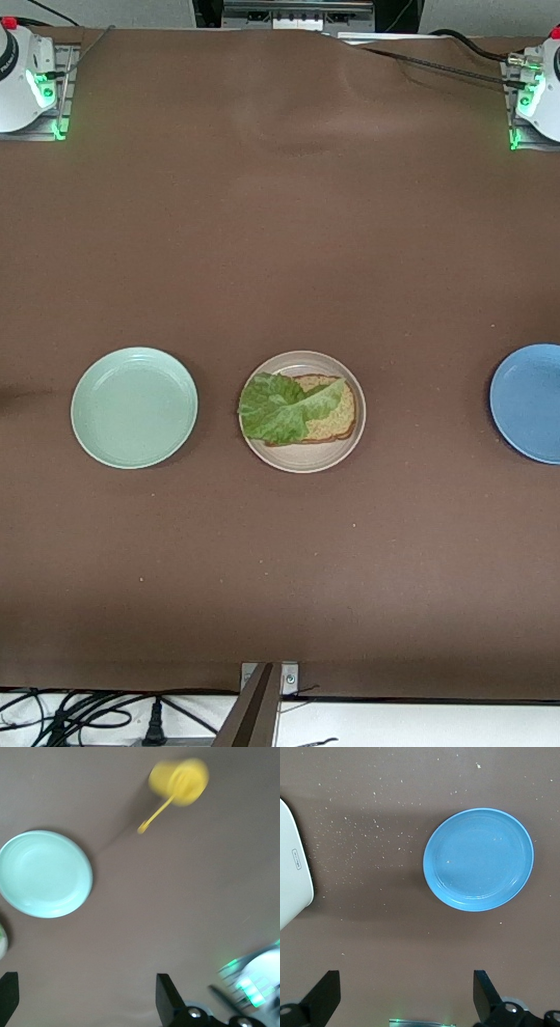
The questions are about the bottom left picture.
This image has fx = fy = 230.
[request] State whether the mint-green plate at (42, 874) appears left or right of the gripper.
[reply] left
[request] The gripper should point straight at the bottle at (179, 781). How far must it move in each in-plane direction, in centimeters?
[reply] 10.5 to the right; 18.5 up
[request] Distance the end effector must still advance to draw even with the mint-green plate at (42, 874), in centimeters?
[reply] 35.5
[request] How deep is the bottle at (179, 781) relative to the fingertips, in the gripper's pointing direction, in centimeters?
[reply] 15.1
